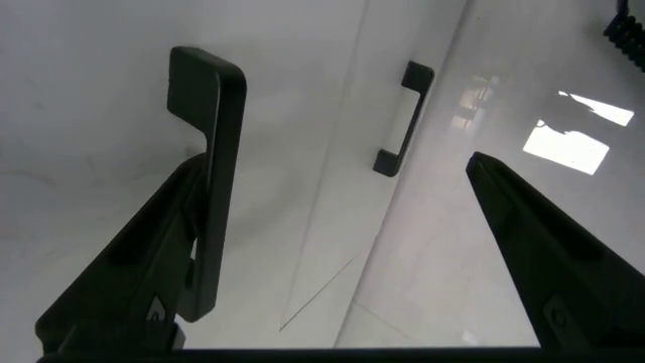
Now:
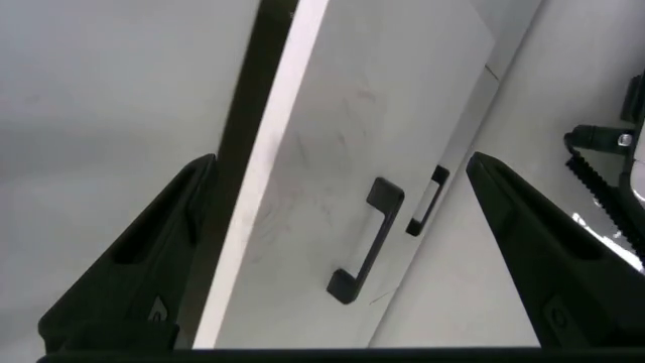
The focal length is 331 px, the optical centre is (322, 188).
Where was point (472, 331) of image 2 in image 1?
[461, 263]
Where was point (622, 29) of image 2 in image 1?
out of view
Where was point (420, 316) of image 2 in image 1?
[400, 257]
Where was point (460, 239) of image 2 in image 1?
[435, 158]
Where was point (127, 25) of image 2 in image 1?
out of view
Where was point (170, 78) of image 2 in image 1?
out of view
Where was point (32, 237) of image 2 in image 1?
out of view
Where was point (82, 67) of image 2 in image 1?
out of view
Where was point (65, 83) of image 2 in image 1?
out of view
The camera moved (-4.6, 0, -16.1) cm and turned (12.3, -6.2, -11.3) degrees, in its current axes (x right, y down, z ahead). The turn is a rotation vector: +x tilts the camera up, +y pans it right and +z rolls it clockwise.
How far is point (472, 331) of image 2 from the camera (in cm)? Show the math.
Same point in image 1: (461, 263)
Lens distortion: small
Without the rotation = (461, 263) rotated by (-12.3, 6.2, 11.3) degrees = (492, 384)
Shift in y = 384 - 331 = 53 px
Pixels from centre = 384 - 188 = 196 px
Depth = (focal length × move down - pixels from centre × move ahead) / shift = (331 × 0 - 196 × (-16.1)) / 53 = (0 - (-3155.6)) / 53 = 3155.6 / 53 = 59.5 cm
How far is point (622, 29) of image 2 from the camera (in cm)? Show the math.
Same point in image 1: out of view, so can't triangulate
Depth ≈ 47.5 cm
